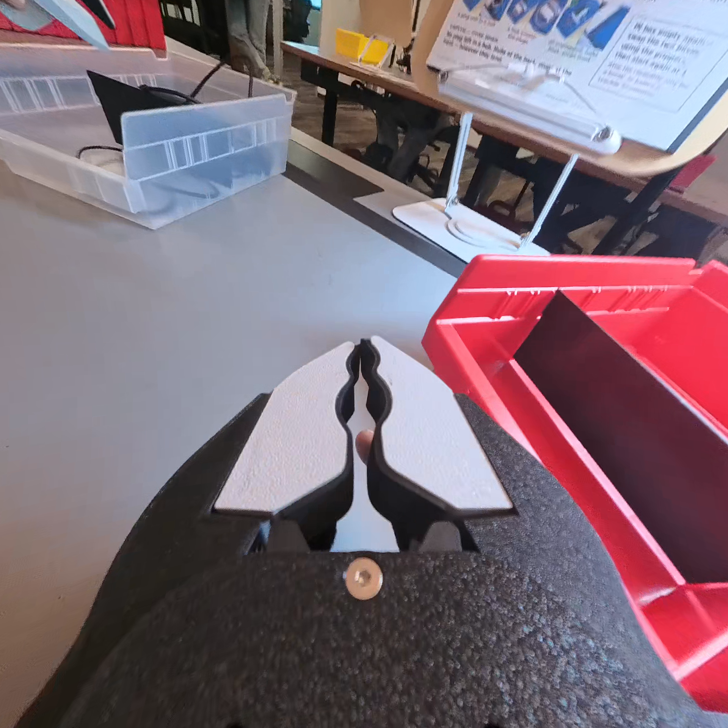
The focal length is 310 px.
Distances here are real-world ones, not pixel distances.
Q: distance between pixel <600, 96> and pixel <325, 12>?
approx 547.1 cm

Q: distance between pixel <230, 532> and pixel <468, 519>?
approx 4.7 cm

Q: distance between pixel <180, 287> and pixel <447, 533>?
approx 30.0 cm

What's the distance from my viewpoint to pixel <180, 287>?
Somewhere near 27.5 cm.

